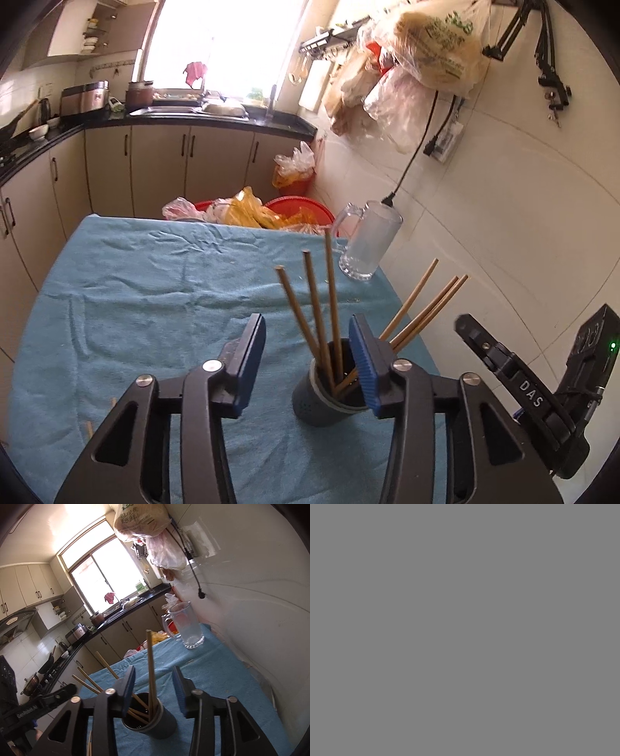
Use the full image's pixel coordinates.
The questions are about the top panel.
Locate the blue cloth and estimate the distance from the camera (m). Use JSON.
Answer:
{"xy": [135, 279], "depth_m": 0.312}

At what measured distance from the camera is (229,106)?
3.817ft

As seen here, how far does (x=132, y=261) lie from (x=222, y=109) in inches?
47.97

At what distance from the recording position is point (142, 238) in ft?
1.245

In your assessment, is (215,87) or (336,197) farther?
(215,87)

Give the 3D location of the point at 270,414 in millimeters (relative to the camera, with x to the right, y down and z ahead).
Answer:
(-45, 188, 239)

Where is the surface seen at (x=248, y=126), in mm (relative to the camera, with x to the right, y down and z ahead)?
(-329, -724, 1137)

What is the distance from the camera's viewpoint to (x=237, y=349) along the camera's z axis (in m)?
0.089

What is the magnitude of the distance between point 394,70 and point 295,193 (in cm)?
85.7

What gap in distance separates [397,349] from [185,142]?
1.369 m

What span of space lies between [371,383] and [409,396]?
0.017 metres

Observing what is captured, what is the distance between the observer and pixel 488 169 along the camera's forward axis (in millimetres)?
375

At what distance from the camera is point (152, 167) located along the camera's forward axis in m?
1.098

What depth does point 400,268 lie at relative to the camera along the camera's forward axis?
638 mm

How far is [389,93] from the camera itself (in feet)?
1.613

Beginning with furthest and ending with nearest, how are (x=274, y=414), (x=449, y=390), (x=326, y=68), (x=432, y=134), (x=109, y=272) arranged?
1. (x=326, y=68)
2. (x=432, y=134)
3. (x=109, y=272)
4. (x=274, y=414)
5. (x=449, y=390)

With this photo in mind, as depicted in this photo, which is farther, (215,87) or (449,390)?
(215,87)

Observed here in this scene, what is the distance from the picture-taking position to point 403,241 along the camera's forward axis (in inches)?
24.95
